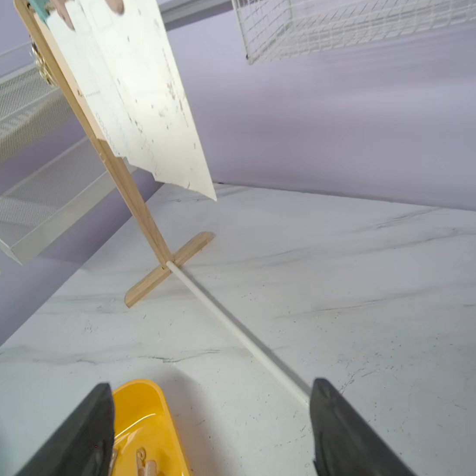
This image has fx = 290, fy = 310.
- What's the remaining forward stroke to the teal clothespin at column 38, row 1? Answer in millimeters. Roughly is fine.
- 287 mm in the pointing direction.
- After a 430 mm push forward along its pointing axis, is the end effector still shy of the yellow tray at column 145, row 428?
- no
- lateral/vertical alignment correction for the teal clothespin at column 38, row 1
Answer in millimeters. Roughly is fine.
- I'd say 171 mm to the left and 147 mm up.
- Lining up with the yellow tray at column 145, row 428 — what's the left/right and up/down move for the gripper? Answer in millimeters. Roughly is fine.
- Go 89 mm to the left and 320 mm down.
